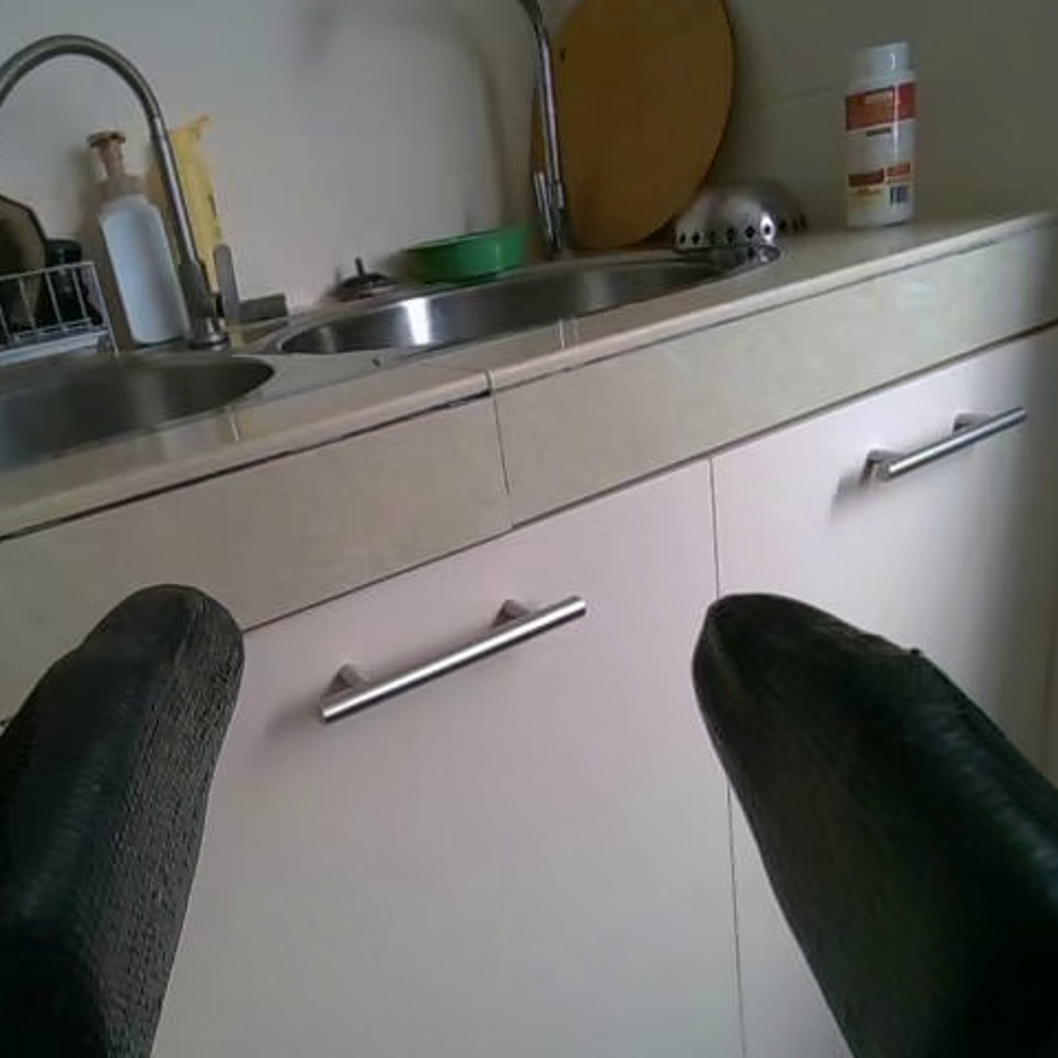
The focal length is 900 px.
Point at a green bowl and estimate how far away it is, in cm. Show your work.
Location: (479, 254)
Endpoints: (411, 268), (526, 247)
Apparent size = √((526 - 411)² + (268 - 247)²) = 117 px
Actual size ≈ 12.1 cm
Depth = focal length × actual size / apparent size = 900 × 12.1 / 117 = 93.1 cm
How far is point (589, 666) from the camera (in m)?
0.487
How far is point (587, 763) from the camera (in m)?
0.504
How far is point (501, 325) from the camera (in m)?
0.908
